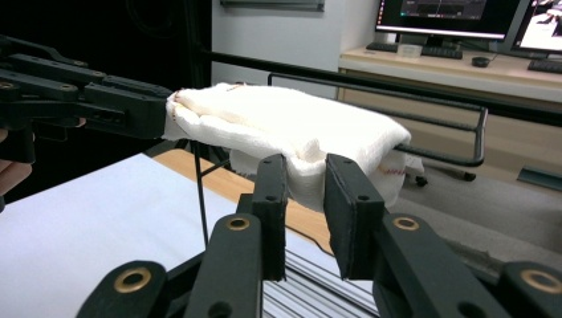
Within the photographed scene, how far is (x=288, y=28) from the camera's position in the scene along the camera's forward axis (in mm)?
1427

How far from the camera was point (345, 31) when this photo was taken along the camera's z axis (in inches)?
51.52

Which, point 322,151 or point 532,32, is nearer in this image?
point 322,151

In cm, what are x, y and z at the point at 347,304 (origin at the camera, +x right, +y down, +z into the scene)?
(8.4, 18.1, 35.6)

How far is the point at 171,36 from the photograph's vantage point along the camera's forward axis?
1.526m

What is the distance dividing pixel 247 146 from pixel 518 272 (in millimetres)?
93

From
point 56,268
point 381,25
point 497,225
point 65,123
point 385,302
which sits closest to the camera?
point 385,302

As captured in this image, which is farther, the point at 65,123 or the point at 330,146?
the point at 65,123

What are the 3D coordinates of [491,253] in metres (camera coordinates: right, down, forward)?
(0.929, 0.419, 1.259)

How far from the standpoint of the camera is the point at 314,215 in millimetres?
531

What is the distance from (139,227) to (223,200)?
14.5cm

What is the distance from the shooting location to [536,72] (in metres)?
1.083

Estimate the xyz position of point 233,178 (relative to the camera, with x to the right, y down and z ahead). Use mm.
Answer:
(-101, 43, 627)

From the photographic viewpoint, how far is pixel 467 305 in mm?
44

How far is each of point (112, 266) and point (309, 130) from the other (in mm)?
403

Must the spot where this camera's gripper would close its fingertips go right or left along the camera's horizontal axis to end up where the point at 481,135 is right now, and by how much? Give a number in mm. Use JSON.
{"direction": "right", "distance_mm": 100}

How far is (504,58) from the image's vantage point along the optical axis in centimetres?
129.2

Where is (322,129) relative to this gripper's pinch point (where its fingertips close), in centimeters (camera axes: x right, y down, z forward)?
(0.8, -1.9, 0.5)

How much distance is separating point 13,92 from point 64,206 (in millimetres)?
477

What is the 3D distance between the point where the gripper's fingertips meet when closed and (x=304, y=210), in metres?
0.446

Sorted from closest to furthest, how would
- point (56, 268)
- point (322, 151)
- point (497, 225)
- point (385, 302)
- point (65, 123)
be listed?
point (385, 302)
point (322, 151)
point (65, 123)
point (56, 268)
point (497, 225)

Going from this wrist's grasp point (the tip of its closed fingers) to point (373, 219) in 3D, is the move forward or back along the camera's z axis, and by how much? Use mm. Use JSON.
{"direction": "back", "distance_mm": 42}

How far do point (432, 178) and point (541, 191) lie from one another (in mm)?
681

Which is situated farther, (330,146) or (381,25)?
(381,25)

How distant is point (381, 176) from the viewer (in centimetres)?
11.7

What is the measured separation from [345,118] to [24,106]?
0.142m

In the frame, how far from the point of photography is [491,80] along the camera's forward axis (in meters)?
1.044
